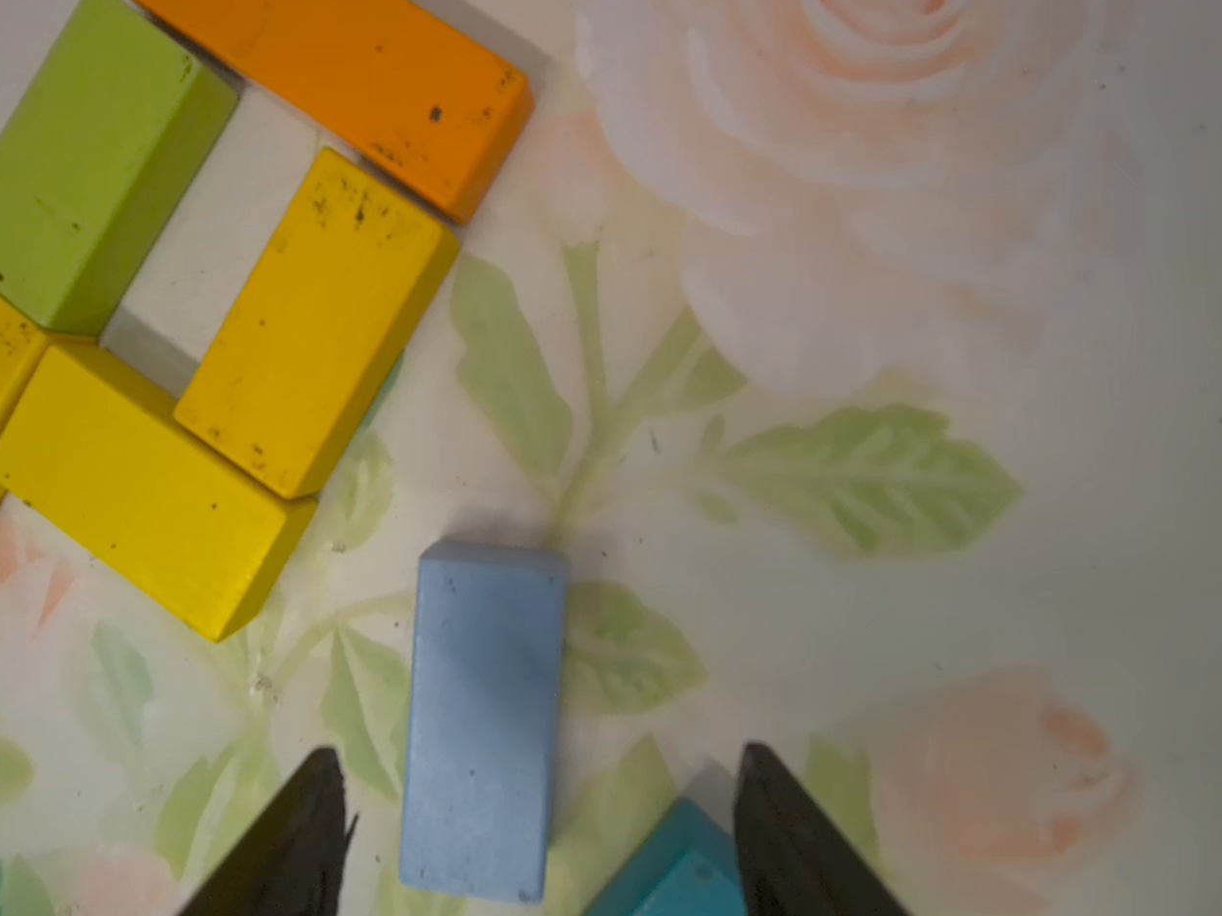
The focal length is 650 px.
Do you know how wide the light blue block at (x=492, y=595) is, in cm?
2.9 centimeters
the depth at the light blue block at (x=492, y=595), in cm?
12.6 centimeters
